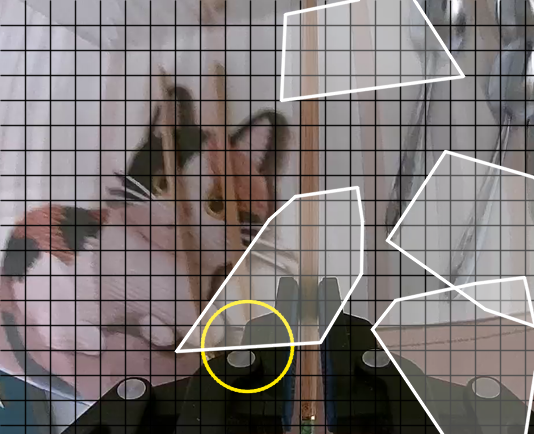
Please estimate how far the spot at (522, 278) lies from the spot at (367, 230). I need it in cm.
Approximately 9.9 cm
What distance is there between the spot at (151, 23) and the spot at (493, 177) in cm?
Approximately 24.4 cm
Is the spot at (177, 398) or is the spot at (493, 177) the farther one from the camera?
The spot at (493, 177)
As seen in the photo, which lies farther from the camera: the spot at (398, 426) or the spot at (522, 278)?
The spot at (522, 278)
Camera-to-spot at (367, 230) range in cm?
Approximately 18.8 cm
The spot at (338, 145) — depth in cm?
Approximately 19.3 cm
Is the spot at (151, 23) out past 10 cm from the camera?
Yes
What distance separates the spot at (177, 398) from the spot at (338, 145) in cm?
Approximately 15.8 cm
